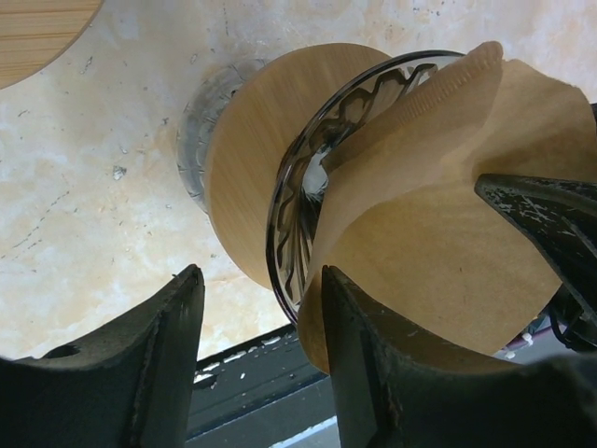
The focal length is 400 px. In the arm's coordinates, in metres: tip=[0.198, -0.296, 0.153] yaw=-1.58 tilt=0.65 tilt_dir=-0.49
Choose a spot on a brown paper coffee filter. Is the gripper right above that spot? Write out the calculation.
Brown paper coffee filter: pixel (416, 238)
Going straight down, the gripper lands at: (262, 276)
Error right in the image ≈ 0.060 m
Error up in the image ≈ 0.012 m
Image right, in the arm's axes = (cos(yaw), sin(yaw)) = (cos(-1.58), sin(-1.58)) = (-0.009, -1.000)
Image up, in the arm's axes = (-sin(yaw), cos(yaw)) = (1.000, -0.009)
Move = error right · image right + error up · image up = 0.060 · (-0.009, -1.000) + 0.012 · (1.000, -0.009) = (0.011, -0.060) m
Target = tip + move = (0.198, -0.296) + (0.011, -0.060) = (0.209, -0.356) m
Length of the move = √(0.011² + (-0.060)²) = 0.061 m
Lined up (within 0.02 m)? 0.061 ≥ 0.02, so no
